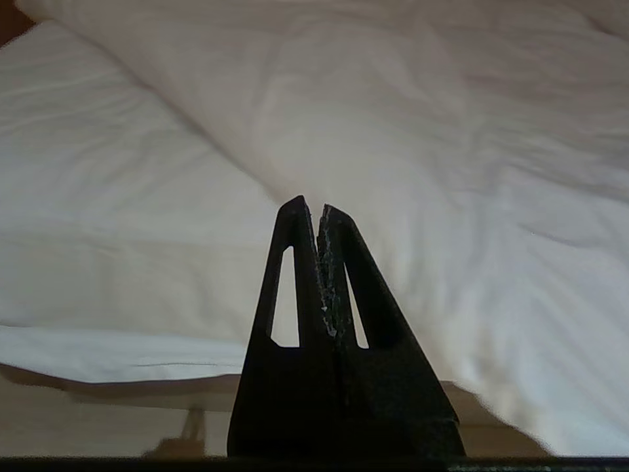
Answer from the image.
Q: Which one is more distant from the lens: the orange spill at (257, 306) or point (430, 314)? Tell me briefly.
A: I can't spot any orange spill.
